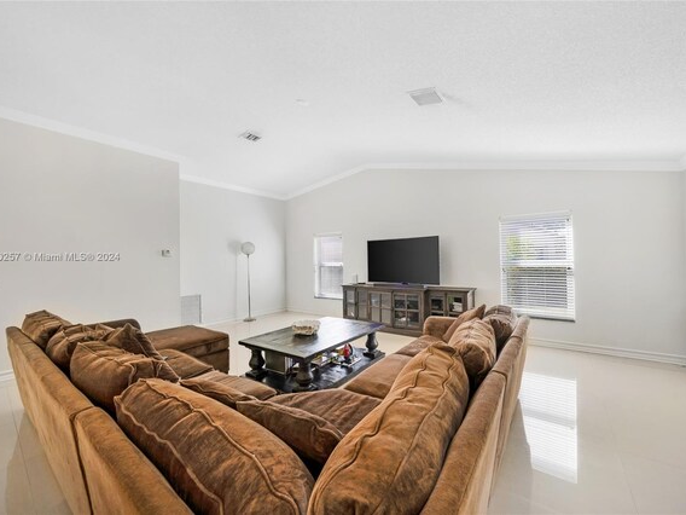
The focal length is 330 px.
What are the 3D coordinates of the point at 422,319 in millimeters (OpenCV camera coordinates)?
(1172, 919, 4849)

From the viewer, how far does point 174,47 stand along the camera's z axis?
101 inches

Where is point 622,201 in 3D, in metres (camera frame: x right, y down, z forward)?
(3.33, -0.67, 3.85)

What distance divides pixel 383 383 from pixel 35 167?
4.29 m

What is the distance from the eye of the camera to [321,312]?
6.72 m

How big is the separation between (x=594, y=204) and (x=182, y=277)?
19.9ft

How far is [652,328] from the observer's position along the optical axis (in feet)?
12.3

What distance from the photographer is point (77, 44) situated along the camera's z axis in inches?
101

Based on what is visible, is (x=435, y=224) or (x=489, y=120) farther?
(x=435, y=224)

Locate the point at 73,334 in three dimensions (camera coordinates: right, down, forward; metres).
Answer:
(-1.62, 0.46, 2.04)

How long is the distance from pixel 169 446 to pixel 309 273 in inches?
239

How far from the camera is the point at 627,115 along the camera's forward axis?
8.74 ft

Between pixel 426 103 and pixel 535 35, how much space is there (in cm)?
113

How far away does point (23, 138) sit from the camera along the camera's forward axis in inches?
141

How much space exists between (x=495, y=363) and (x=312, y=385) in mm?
1602

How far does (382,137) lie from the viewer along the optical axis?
4.20 m

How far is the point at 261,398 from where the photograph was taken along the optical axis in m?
1.91

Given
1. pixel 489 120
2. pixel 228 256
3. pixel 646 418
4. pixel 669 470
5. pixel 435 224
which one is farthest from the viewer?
pixel 228 256

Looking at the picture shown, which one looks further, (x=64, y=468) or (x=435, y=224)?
(x=435, y=224)

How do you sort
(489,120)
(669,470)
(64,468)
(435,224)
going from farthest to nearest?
(435,224) > (489,120) > (669,470) > (64,468)

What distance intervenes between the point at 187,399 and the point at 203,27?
2.48m

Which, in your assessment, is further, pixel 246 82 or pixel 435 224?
pixel 435 224

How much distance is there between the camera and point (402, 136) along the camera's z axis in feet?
13.3
